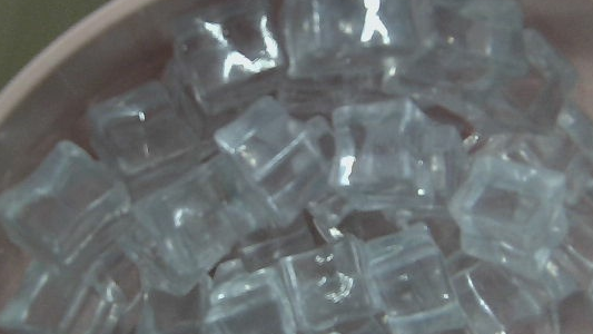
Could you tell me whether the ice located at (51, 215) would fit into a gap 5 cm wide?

Yes.

